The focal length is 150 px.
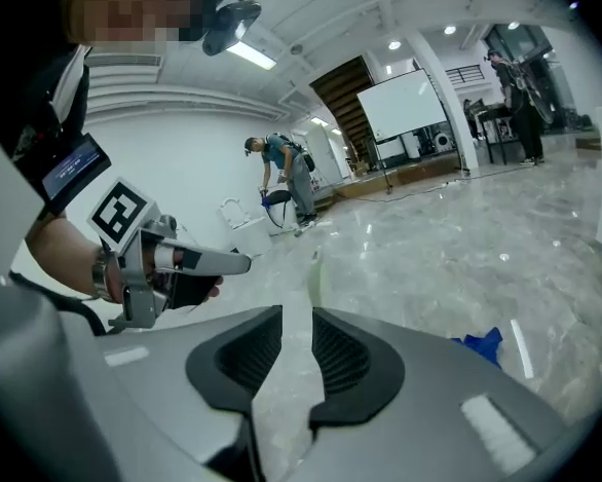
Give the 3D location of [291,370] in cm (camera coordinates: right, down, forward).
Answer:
(-3.1, 43.7, 44.2)

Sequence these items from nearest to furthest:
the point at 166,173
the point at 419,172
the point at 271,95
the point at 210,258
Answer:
the point at 210,258 < the point at 166,173 < the point at 419,172 < the point at 271,95

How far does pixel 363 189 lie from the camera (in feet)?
8.970

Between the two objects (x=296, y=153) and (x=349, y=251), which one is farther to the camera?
(x=296, y=153)

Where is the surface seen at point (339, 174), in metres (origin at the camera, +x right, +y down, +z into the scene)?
(1.172, -2.012, 4.373)

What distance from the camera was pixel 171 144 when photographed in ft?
5.128

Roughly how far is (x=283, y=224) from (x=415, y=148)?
269.5 centimetres

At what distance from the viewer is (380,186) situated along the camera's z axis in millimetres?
2544

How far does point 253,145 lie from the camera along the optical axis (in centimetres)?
185.0

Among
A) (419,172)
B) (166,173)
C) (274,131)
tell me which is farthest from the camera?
(274,131)

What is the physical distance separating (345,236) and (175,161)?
239.8cm

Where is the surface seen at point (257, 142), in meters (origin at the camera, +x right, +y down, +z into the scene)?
(-0.595, -1.339, 1.836)

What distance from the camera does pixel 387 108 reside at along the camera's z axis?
1.669 metres

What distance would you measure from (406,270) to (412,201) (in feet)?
3.842

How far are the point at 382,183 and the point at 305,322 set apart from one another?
2.742 metres

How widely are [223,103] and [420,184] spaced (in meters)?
3.458

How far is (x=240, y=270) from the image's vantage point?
0.572ft

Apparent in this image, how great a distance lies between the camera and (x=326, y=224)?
74.44 inches

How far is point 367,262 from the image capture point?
85.4 centimetres

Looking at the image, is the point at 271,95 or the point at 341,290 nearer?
the point at 341,290

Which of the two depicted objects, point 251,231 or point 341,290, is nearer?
point 341,290

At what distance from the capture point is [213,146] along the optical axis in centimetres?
210.6

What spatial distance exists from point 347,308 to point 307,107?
4.750m
